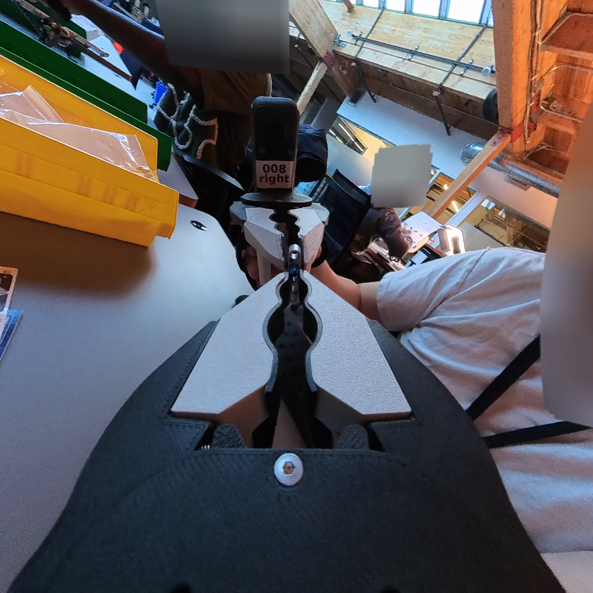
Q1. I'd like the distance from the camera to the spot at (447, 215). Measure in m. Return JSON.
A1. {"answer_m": 4.90}

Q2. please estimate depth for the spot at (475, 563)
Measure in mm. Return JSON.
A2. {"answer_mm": 39}

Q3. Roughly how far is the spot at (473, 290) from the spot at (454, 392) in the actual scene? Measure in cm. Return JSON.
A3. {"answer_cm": 15}

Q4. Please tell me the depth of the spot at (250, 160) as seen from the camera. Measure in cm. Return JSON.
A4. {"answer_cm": 106}

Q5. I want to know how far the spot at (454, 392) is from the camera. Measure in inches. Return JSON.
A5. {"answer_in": 13}

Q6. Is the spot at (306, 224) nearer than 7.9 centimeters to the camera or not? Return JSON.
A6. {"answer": false}

